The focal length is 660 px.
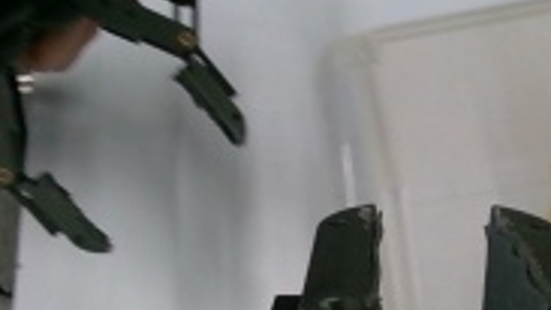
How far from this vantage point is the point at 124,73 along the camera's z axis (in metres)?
0.453

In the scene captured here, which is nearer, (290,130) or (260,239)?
(260,239)

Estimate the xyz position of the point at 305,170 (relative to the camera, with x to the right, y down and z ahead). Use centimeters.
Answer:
(1.9, 0.9, 38.7)

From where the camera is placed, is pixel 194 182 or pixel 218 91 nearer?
pixel 218 91

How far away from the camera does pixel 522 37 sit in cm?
16.5

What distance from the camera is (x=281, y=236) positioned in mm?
369

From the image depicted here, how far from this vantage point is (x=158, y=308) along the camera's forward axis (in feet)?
1.195

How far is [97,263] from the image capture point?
1.264 feet

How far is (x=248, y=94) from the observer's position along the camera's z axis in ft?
1.388

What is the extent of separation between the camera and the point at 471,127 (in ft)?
0.656

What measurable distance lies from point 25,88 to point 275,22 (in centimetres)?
16.9

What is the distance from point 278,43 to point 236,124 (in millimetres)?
168

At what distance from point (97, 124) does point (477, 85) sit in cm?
30.5

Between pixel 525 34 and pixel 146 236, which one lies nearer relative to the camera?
pixel 525 34

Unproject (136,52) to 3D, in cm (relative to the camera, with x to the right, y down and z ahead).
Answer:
(-9.0, -6.7, 46.1)

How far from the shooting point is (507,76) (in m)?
0.179

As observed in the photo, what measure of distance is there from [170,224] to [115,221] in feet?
0.109
